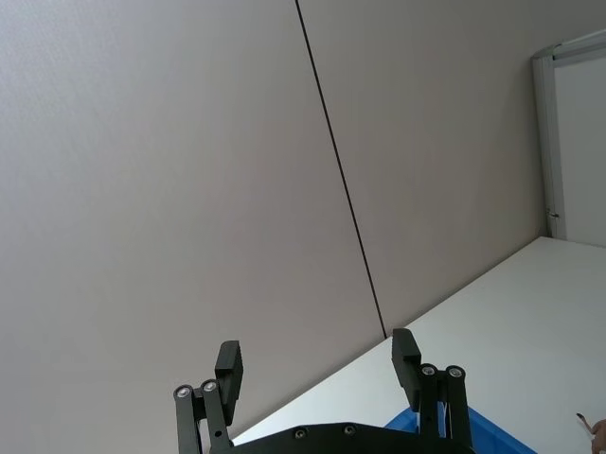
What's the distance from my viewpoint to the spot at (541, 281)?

About 0.642 m.

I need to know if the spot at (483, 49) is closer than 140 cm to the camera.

Yes.

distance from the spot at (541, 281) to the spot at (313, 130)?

About 0.478 m.

